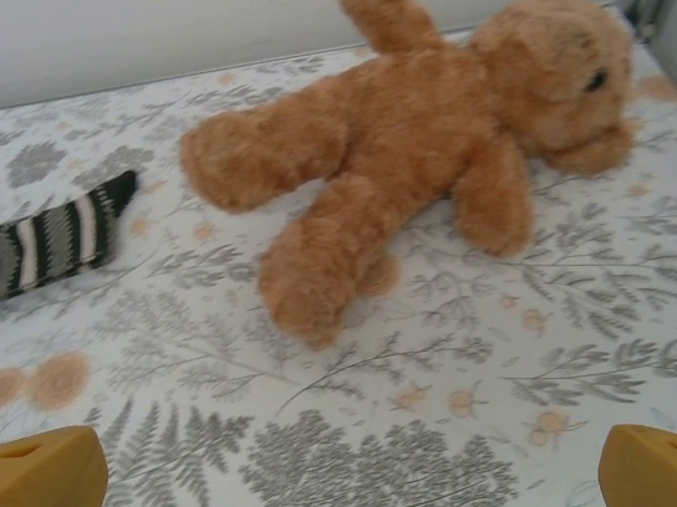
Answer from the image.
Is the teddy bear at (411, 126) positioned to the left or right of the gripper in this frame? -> right
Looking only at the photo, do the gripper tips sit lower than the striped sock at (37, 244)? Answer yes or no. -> yes
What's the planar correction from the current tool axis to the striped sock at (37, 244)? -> left 0.240 m / down 0.073 m
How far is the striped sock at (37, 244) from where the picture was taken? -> approximately 0.373 m
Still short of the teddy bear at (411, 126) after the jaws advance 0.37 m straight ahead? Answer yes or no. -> no
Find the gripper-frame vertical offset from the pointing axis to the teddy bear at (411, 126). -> up 0.019 m
